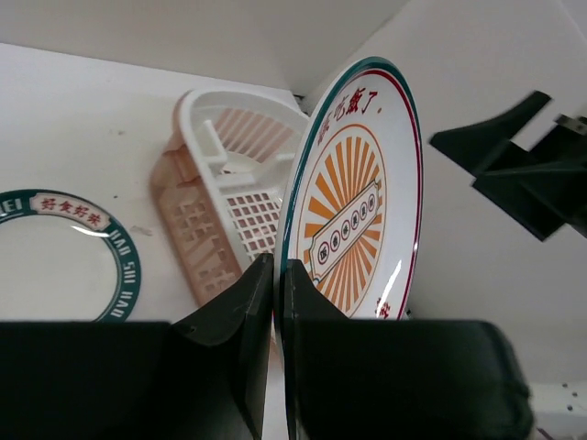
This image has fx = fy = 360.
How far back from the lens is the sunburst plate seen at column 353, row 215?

Around 206 millimetres.

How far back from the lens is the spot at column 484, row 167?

Around 379 millimetres.

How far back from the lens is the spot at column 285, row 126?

Around 631 millimetres.

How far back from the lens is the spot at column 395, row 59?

Around 865 millimetres.

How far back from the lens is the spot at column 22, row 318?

Around 369 millimetres.

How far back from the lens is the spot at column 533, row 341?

Around 780 millimetres.

